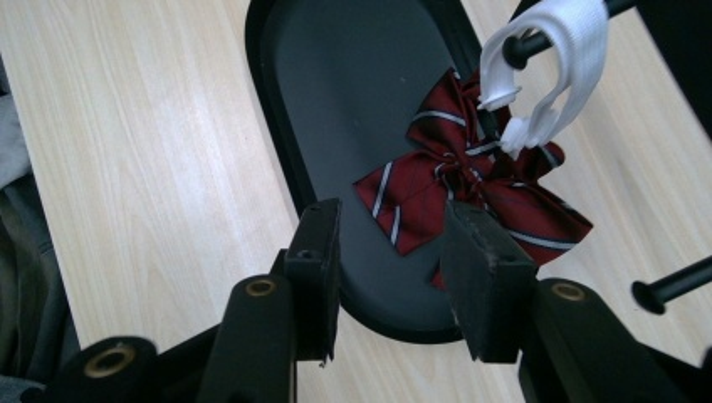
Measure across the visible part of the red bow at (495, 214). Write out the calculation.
Actual span: about 12.5 cm
Edges: (406, 134), (548, 261)
Span in the image = sqrt((548 - 406)^2 + (261 - 134)^2) = 191 px
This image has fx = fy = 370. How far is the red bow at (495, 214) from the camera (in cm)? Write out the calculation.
Distance from the camera = focal length * actual span / span in the image = 370 * 12.5 / 191 = 24.2 cm
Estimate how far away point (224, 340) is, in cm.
5.7
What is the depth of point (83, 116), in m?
0.291
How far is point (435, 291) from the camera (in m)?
0.259
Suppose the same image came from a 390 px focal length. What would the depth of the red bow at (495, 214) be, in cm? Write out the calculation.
Distance from the camera = focal length * actual span / span in the image = 390 * 12.5 / 191 = 25.5 cm
